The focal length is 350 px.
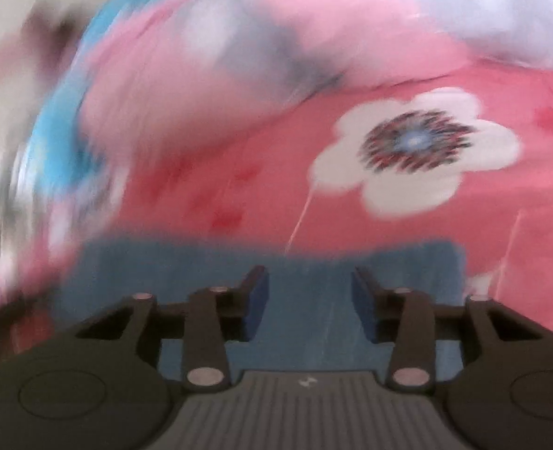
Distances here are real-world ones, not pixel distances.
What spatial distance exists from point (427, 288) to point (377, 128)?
0.897 feet

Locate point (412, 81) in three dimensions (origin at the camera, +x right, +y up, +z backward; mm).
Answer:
(198, 209, -454)

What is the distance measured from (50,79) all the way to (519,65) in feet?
4.638

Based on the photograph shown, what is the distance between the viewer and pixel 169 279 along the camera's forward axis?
0.341 metres

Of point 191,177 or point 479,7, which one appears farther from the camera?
point 191,177

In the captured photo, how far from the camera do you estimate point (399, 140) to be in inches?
15.26

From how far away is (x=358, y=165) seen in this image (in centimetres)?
38.6

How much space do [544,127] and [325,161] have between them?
27.2 centimetres

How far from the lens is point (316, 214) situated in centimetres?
35.9

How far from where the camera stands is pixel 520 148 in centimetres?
29.1

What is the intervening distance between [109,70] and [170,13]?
160 mm

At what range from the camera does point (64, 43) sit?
38.62 inches

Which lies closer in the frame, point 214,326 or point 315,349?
point 214,326

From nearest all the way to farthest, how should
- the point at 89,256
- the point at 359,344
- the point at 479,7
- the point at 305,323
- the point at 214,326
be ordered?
the point at 214,326
the point at 359,344
the point at 305,323
the point at 479,7
the point at 89,256

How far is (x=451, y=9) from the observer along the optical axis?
0.323 metres

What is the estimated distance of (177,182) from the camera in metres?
0.548

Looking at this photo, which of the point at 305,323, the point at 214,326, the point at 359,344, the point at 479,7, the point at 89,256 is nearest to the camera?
the point at 214,326

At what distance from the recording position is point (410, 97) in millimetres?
441

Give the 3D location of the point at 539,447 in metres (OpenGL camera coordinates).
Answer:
(0.039, -0.036, -0.034)

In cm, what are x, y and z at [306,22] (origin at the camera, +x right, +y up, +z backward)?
(3.7, 27.5, -42.0)

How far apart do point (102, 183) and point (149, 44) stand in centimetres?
32.1

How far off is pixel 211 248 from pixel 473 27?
407 mm

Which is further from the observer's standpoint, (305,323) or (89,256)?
(89,256)
